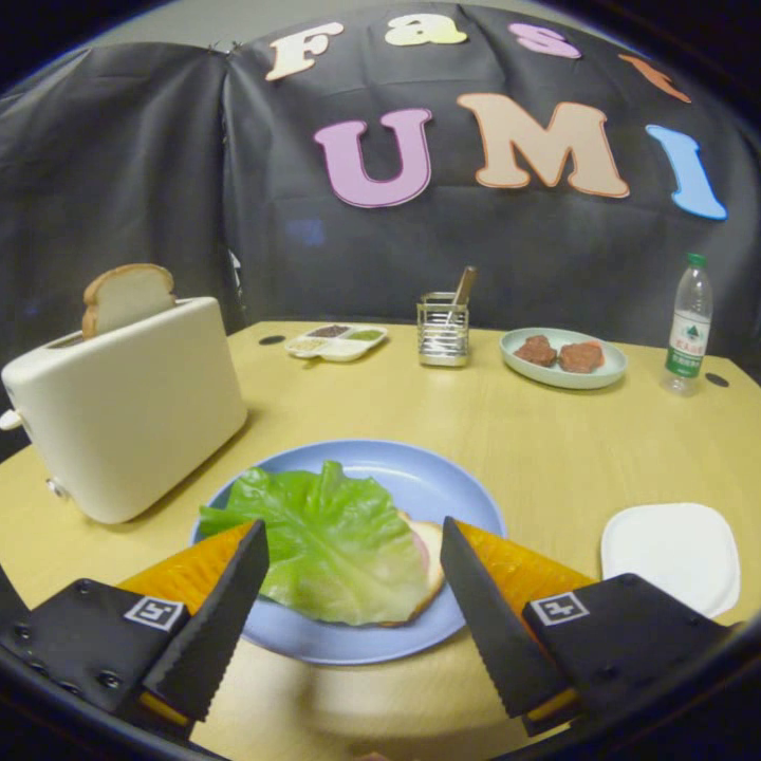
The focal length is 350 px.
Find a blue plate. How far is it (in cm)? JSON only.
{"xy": [416, 476], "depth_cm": 27.1}
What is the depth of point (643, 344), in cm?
63.4
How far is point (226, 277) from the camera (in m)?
0.913
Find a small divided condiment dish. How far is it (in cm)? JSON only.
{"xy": [337, 340], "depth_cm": 66.0}
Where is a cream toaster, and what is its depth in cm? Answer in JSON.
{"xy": [131, 412], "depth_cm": 24.2}
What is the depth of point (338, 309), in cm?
92.0
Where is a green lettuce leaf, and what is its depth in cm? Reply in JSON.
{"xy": [327, 539], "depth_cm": 19.0}
